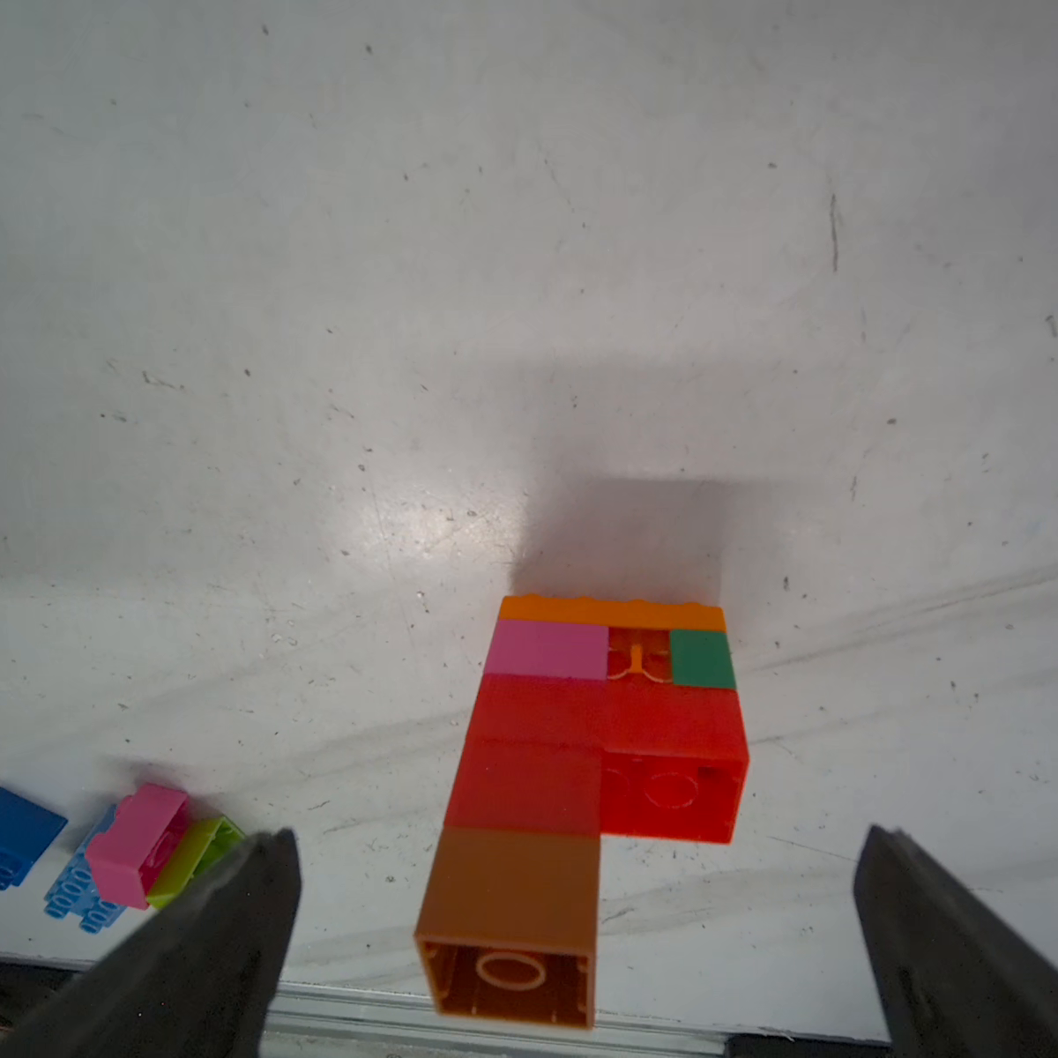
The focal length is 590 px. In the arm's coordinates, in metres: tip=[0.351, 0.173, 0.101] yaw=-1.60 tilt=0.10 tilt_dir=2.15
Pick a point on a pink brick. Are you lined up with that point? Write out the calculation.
Pink brick: at (538, 648)
Spot straight below the gripper: (607, 556)
Offset right in the image ≈ -0.018 m
Offset up in the image ≈ -0.015 m
Image right, in the arm's axes = (cos(yaw), sin(yaw)) = (cos(-1.60), sin(-1.60)) = (-0.029, -1.000)
Image up, in the arm's axes = (-sin(yaw), cos(yaw)) = (1.000, -0.029)
Move = offset right · image right + offset up · image up = -0.018 · (-0.029, -1.000) + (-0.015) · (1.000, -0.029) = (-0.014, 0.018) m
Target = tip + move = (0.351, 0.173) + (-0.014, 0.018) = (0.337, 0.191) m
Length of the move = √((-0.014)² + 0.018²) = 0.023 m
Lined up (within 0.02 m)? 0.023 ≥ 0.02, so no
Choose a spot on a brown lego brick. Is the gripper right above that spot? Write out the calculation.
Brown lego brick: at (508, 923)
Spot straight below the gripper: (607, 556)
Offset right in the image ≈ -0.013 m
Offset up in the image ≈ -0.023 m
Image right, in the arm's axes = (cos(yaw), sin(yaw)) = (cos(-1.60), sin(-1.60)) = (-0.029, -1.000)
Image up, in the arm's axes = (-sin(yaw), cos(yaw)) = (1.000, -0.029)
Move = offset right · image right + offset up · image up = -0.013 · (-0.029, -1.000) + (-0.023) · (1.000, -0.029) = (-0.023, 0.014) m
Target = tip + move = (0.351, 0.173) + (-0.023, 0.014) = (0.328, 0.187) m
Length of the move = √((-0.023)² + 0.014²) = 0.027 m
Lined up (within 0.02 m)? 0.027 ≥ 0.02, so no
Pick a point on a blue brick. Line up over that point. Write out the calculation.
Blue brick: at (9, 831)
Spot straight below the gripper: (607, 556)
Offset right in the image ≈ -0.256 m
Offset up in the image ≈ -0.144 m
Image right, in the arm's axes = (cos(yaw), sin(yaw)) = (cos(-1.60), sin(-1.60)) = (-0.029, -1.000)
Image up, in the arm's axes = (-sin(yaw), cos(yaw)) = (1.000, -0.029)
Move = offset right · image right + offset up · image up = -0.256 · (-0.029, -1.000) + (-0.144) · (1.000, -0.029) = (-0.137, 0.260) m
Target = tip + move = (0.351, 0.173) + (-0.137, 0.260) = (0.214, 0.433) m
Length of the move = √((-0.137)² + 0.260²) = 0.294 m
Already lined up (within 0.02 m)? 0.294 ≥ 0.02, so no
